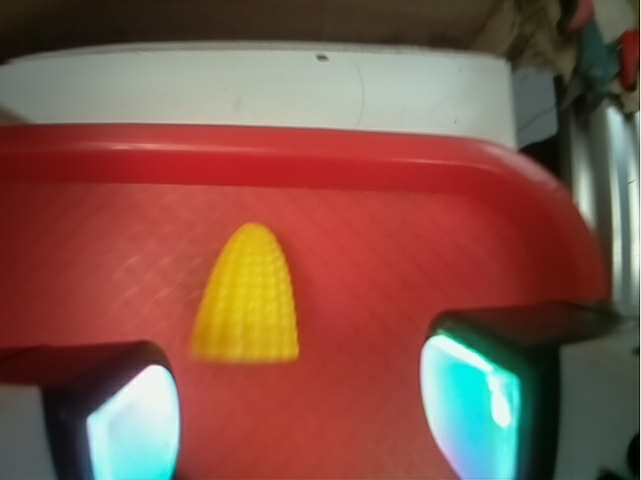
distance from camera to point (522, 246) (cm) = 12.7
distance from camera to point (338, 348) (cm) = 12.3
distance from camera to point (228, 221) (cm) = 12.6
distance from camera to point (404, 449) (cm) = 12.1
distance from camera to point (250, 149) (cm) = 11.2
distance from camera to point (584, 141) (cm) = 12.5
